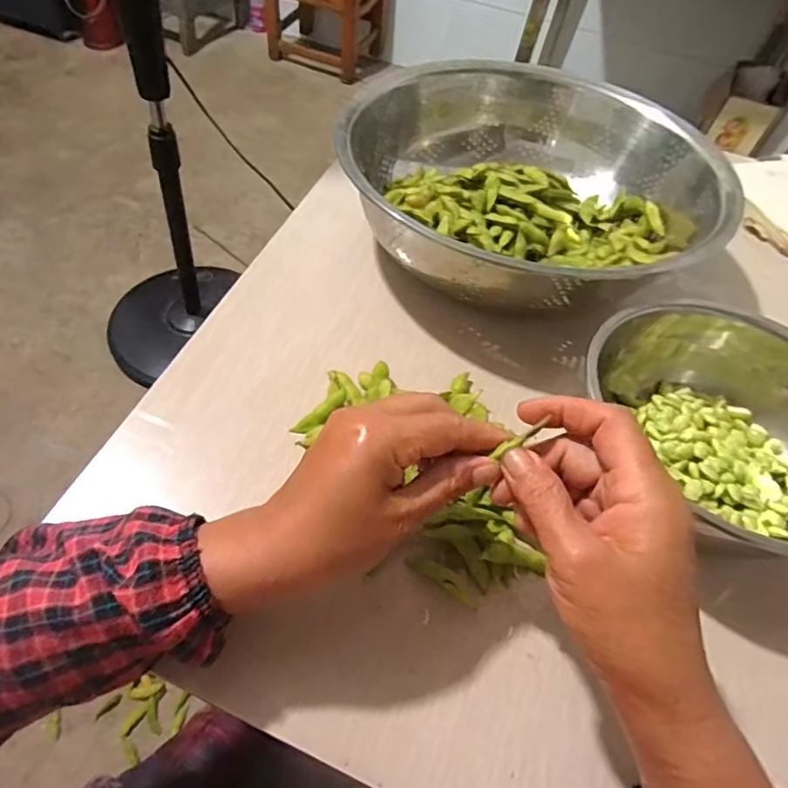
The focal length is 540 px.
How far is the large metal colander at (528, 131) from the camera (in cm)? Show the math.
Edges: (341, 167), (744, 195)
Physical span ~ 37.6 cm
Span in pixels = sqrt((744 - 341)**2 + (195 - 167)**2) = 404 px
Distance from the camera = focal length * physical span / span in pixels = 540 * 37.6 / 404 = 50.3 cm
